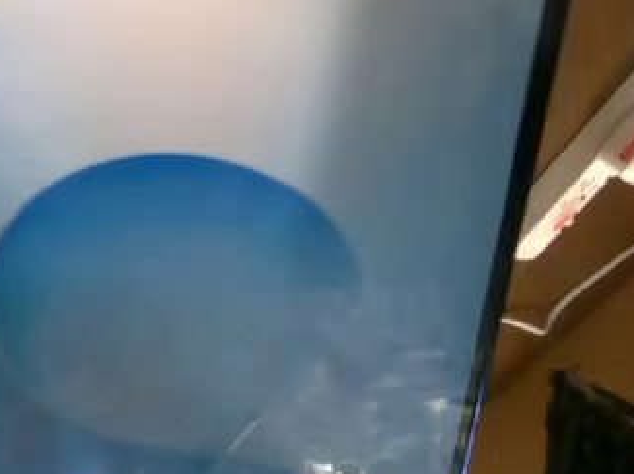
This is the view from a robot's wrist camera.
claw alignment to the phone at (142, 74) (meters; use signs: + is right and down): -0.010, -0.056
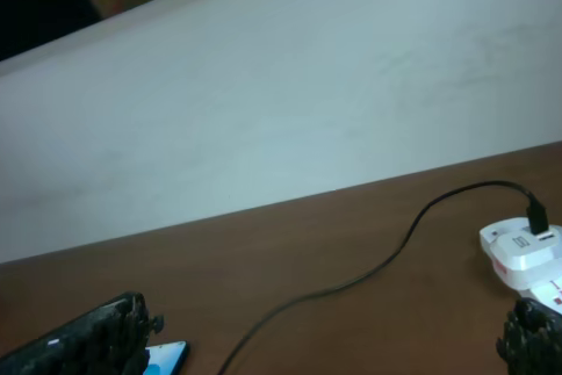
claw alignment to the phone (meters; count right and down as positive): -0.186, 0.287
